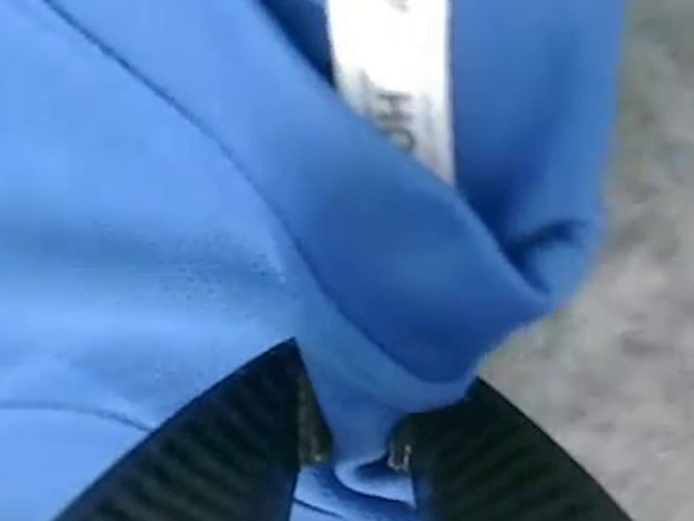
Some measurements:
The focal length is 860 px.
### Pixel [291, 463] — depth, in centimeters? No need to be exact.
11 centimeters

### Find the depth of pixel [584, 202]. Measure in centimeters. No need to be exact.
11 centimeters

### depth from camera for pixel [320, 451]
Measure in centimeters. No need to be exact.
12 centimeters

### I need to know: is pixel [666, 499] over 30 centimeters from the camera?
no

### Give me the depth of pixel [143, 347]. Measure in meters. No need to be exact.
0.14 meters

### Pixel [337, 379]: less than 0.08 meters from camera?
no

